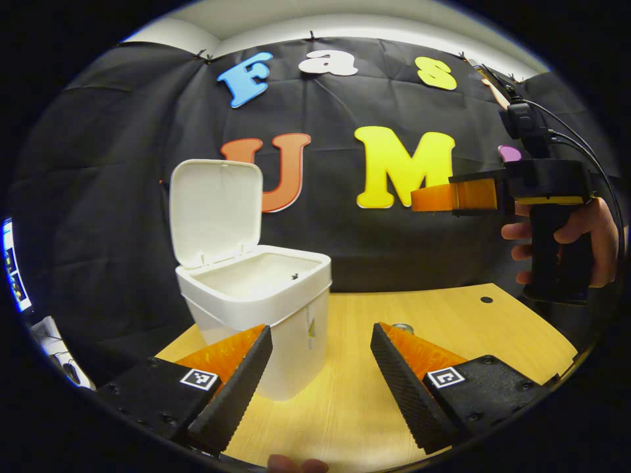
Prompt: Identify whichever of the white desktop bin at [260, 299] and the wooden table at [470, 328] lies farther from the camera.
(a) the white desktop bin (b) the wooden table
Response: (b)

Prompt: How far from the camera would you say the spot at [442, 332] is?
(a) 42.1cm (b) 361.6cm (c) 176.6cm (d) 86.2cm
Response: (a)

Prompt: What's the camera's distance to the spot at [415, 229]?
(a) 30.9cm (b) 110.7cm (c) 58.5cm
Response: (c)

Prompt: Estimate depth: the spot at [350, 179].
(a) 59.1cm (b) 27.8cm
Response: (a)

